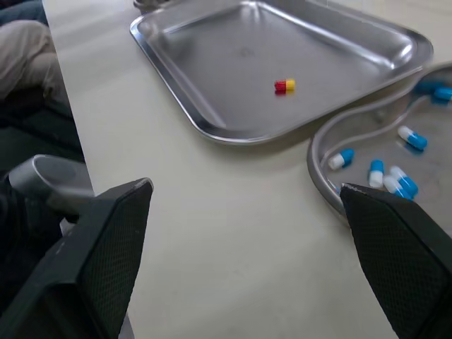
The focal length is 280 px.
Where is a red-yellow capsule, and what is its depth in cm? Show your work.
Location: (286, 85)
Opposite edges: (275, 87), (295, 83)
Size in the image = √((295 - 275)² + (87 - 83)²) = 20 px
Real size ≈ 1.9 cm
Distance = focal length × real size / size in the image = 280 × 1.9 / 20 = 26.6 cm
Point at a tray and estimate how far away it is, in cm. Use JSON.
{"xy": [366, 130], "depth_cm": 19.1}
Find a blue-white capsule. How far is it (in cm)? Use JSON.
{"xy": [418, 141], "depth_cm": 18.4}
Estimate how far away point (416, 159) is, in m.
0.185
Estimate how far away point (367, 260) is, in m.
0.085
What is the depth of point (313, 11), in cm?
32.6
